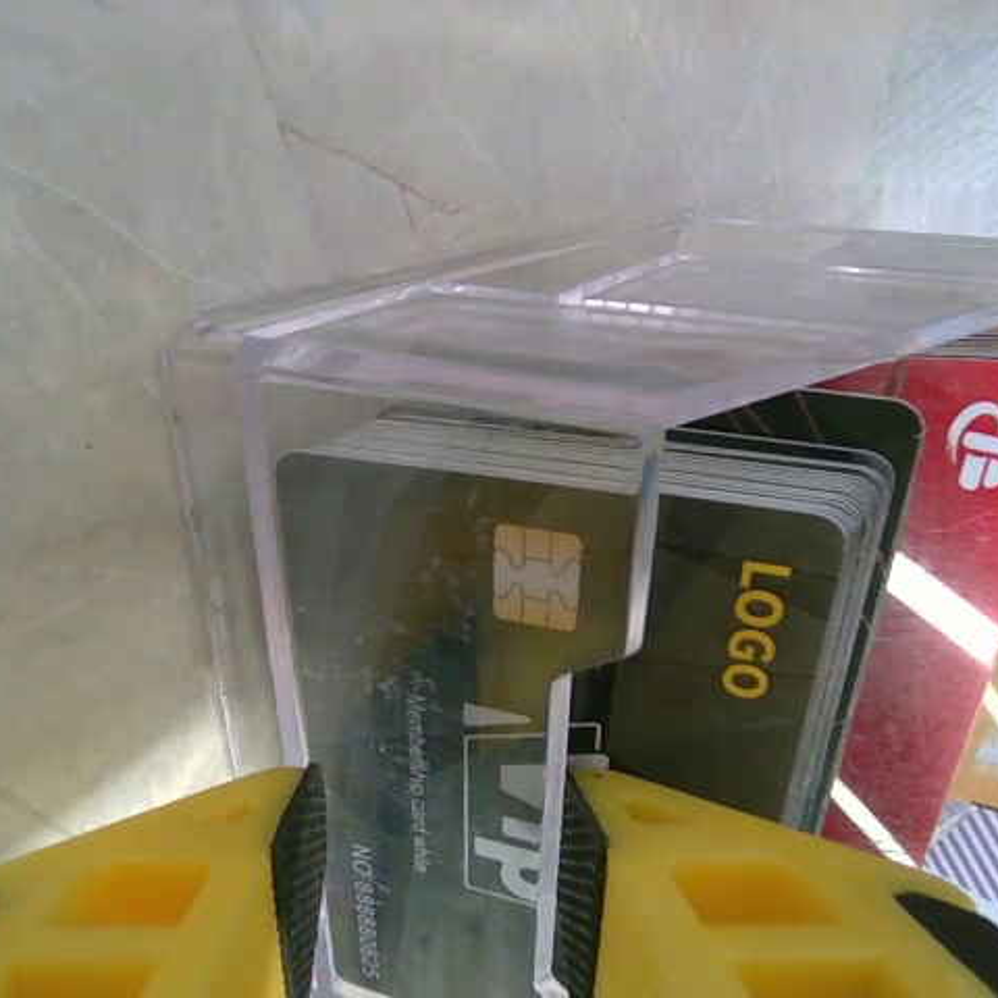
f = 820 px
Input: Q: lateral offset of the red card located at (x=994, y=518) from the end effector's fingertips. Measure in inches.
Output: 2.6 inches right, more or less.
Input: How far must the jaws travel forward to reach the level of the red card located at (x=994, y=518) in inches?
Output: The red card located at (x=994, y=518): 0.6 inches.
Input: Do the fingers need to come up or go down in the wrist cam's view to aim at the red card located at (x=994, y=518)?
Output: Head up to aim at the red card located at (x=994, y=518).
